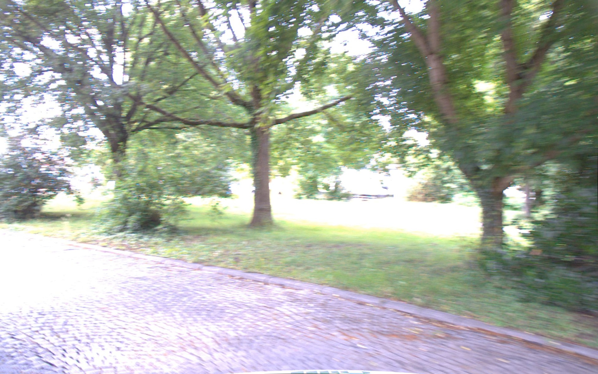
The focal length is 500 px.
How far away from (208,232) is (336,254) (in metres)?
4.29

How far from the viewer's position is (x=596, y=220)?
5.37m

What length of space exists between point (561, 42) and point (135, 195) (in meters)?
10.3

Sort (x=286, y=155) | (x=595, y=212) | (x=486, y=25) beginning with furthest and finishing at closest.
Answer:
(x=286, y=155) → (x=595, y=212) → (x=486, y=25)

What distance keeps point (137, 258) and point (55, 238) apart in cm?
369

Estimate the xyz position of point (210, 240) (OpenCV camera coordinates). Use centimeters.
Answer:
(-216, 123, 1161)

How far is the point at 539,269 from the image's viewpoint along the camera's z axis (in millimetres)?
6340

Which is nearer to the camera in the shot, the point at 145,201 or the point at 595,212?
the point at 595,212

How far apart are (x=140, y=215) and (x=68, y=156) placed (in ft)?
10.7

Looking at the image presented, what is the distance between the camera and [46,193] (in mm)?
15887

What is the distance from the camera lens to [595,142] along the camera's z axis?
535cm

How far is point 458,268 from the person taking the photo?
798cm

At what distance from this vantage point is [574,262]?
643cm

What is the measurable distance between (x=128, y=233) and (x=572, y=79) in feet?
32.6

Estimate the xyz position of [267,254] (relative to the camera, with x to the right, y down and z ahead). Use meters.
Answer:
(-0.69, 1.27, 9.50)

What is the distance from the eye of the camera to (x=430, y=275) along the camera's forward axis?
25.3ft

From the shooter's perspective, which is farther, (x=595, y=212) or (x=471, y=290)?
(x=471, y=290)

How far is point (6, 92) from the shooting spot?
1533cm

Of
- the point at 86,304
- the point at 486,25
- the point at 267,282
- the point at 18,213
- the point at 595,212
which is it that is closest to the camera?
the point at 486,25

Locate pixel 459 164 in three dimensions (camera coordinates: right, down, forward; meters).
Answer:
(2.18, -0.26, 7.05)

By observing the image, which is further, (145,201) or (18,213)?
(18,213)

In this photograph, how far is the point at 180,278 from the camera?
768 centimetres

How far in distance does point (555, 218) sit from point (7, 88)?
16.1 m
